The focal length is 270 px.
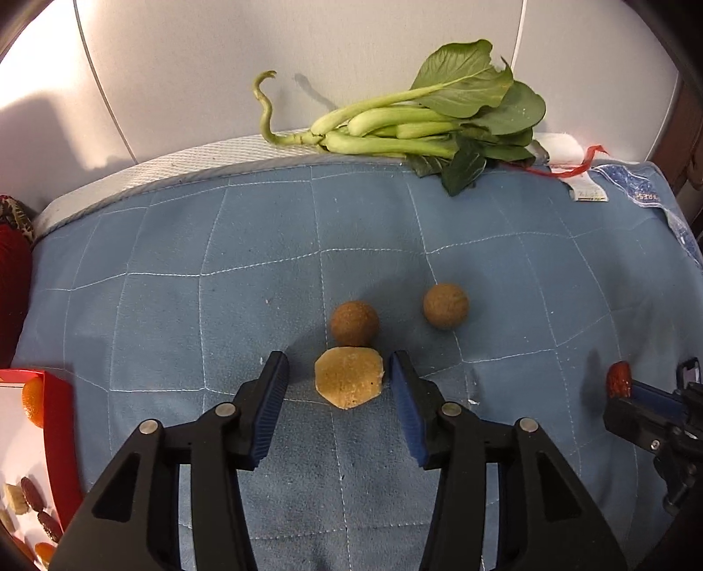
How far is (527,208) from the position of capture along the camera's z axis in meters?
0.16

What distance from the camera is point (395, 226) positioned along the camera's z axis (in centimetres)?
15.6

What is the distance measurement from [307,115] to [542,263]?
22.4 centimetres

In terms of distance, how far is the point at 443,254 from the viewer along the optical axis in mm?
146

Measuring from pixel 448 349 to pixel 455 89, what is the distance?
186 mm

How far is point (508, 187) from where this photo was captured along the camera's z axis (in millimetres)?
171

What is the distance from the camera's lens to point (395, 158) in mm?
188

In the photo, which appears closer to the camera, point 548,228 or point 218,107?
point 548,228

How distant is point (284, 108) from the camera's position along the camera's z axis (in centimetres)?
20.0

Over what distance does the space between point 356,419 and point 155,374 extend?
0.346ft

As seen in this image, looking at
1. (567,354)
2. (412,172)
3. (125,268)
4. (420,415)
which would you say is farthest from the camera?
(412,172)

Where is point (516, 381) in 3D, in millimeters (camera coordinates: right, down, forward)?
(90, 47, 110)

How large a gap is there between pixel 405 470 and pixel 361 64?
0.28m

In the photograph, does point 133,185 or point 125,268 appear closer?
point 125,268

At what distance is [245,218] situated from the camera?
0.529 feet

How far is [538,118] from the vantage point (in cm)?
12.8

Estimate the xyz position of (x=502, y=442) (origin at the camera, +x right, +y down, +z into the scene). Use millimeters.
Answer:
(50, 47, 61)
